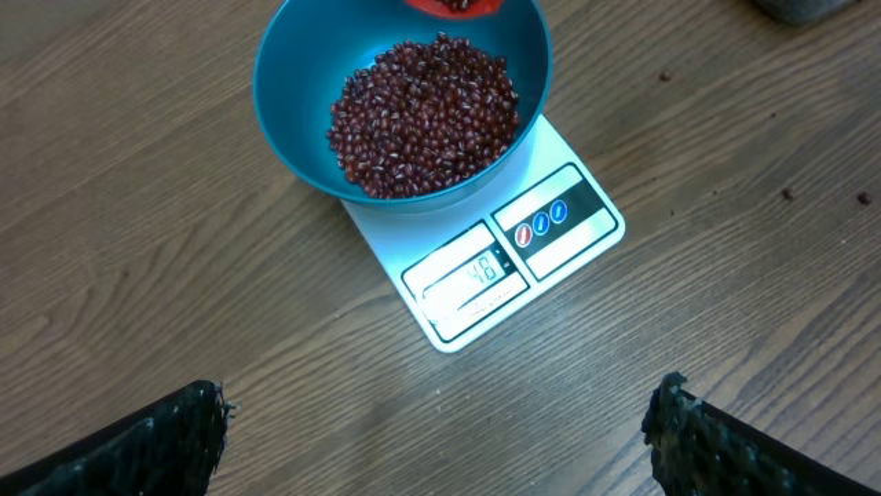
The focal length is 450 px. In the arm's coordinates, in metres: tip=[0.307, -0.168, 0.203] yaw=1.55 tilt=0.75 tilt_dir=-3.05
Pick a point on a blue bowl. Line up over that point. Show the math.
Blue bowl: at (325, 36)
Where the gripper would land: (471, 392)
Error right in the picture ≈ -0.091 m
Error up in the picture ≈ 0.223 m
Picture right, in the arm's axes = (cos(yaw), sin(yaw)) = (cos(1.55), sin(1.55)) = (0.021, 1.000)
Picture up, in the arm's axes = (-sin(yaw), cos(yaw)) = (-1.000, 0.021)
Move = error right * picture right + error up * picture up = -0.091 * (0.021, 1.000) + 0.223 * (-1.000, 0.021) = (-0.225, -0.086) m
New position = tip + move = (0.307, -0.168) + (-0.225, -0.086) = (0.082, -0.254) m
Length of the move = sqrt((-0.225)^2 + (-0.086)^2) = 0.241 m
Already lined up (within 0.02 m)? 0.241 >= 0.02, so no
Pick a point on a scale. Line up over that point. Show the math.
Scale: at (472, 255)
Where the gripper would land: (471, 392)
Error right in the picture ≈ 0.002 m
Error up in the picture ≈ 0.087 m
Picture right, in the arm's axes = (cos(yaw), sin(yaw)) = (cos(1.55), sin(1.55)) = (0.021, 1.000)
Picture up, in the arm's axes = (-sin(yaw), cos(yaw)) = (-1.000, 0.021)
Move = error right * picture right + error up * picture up = 0.002 * (0.021, 1.000) + 0.087 * (-1.000, 0.021) = (-0.087, 0.004) m
New position = tip + move = (0.307, -0.168) + (-0.087, 0.004) = (0.220, -0.164) m
Length of the move = sqrt((-0.087)^2 + 0.004^2) = 0.087 m
Already lined up (within 0.02 m)? 0.087 >= 0.02, so no
